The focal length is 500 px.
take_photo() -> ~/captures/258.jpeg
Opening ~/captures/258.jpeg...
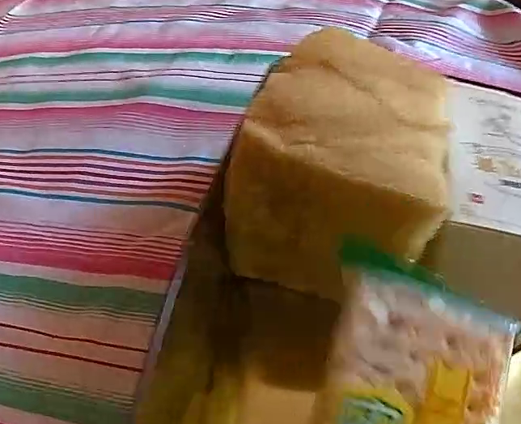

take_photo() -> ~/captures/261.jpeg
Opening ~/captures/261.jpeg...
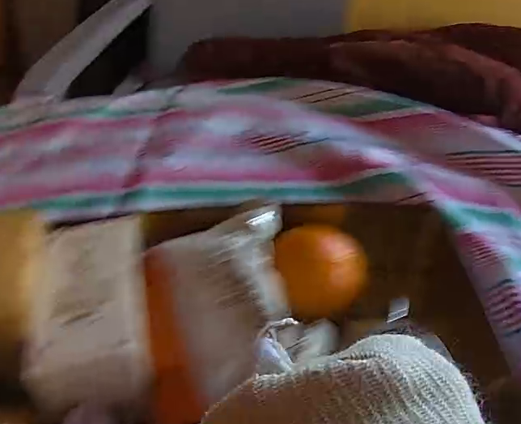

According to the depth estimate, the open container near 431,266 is 10.9 inches from the camera.
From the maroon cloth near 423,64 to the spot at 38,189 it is 19.2 inches.
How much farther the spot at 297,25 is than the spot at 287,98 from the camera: 17.5 inches.
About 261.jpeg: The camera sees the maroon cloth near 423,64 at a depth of 24.5 inches.
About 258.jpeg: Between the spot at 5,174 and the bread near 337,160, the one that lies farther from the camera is the spot at 5,174.
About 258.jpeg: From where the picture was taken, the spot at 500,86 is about 11.5 inches away.
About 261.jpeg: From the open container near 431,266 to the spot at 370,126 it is 7.1 inches.
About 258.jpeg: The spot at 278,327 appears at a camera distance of 6.6 inches.
